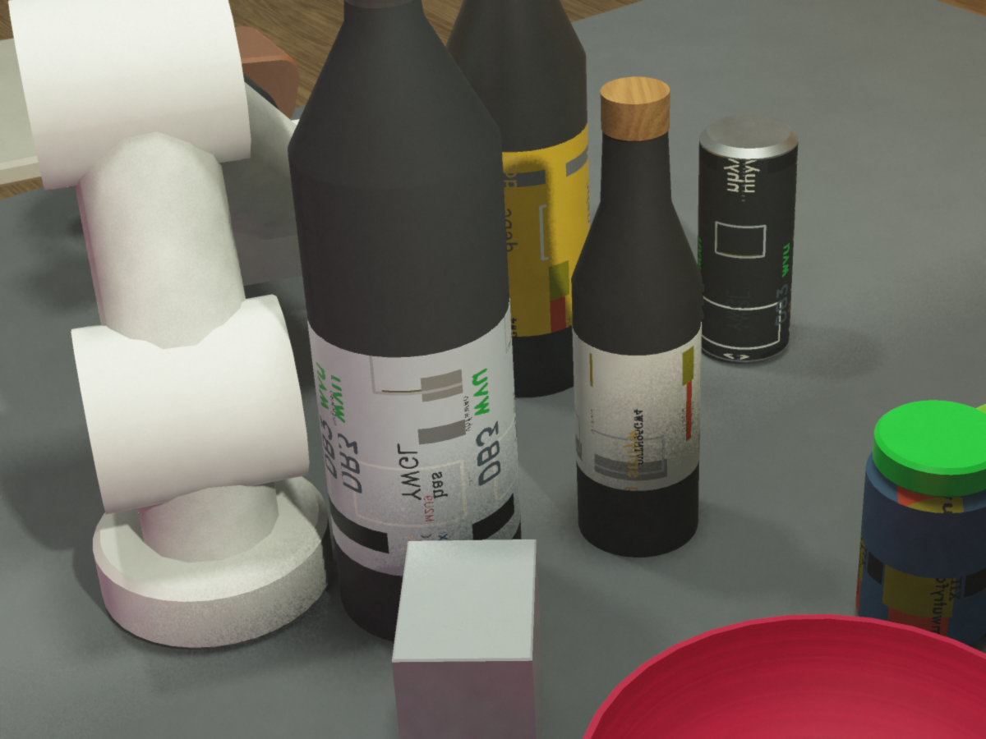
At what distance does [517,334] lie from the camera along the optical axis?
0.97m

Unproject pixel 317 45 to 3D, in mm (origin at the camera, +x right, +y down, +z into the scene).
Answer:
(-356, -659, 3603)

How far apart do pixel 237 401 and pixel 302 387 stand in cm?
23.6

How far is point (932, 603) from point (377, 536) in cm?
24.4

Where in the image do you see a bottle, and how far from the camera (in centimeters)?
[637,340], 79.7 centimeters

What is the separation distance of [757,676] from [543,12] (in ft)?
1.16

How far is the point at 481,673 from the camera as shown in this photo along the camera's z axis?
679 millimetres

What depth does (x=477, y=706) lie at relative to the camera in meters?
0.69

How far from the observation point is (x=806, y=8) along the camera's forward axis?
4.850 ft

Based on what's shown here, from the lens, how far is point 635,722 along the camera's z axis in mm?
708

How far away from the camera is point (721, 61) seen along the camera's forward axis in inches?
54.68

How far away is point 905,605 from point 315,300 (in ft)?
0.95

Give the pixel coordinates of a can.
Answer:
[746,236]

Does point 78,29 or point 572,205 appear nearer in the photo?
point 78,29

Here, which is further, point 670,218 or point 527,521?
point 527,521

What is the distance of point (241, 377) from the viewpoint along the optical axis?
0.78m

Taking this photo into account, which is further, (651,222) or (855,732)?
(651,222)

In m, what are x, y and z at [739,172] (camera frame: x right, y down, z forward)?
(0.131, -0.105, 0.941)

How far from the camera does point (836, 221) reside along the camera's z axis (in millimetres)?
1151
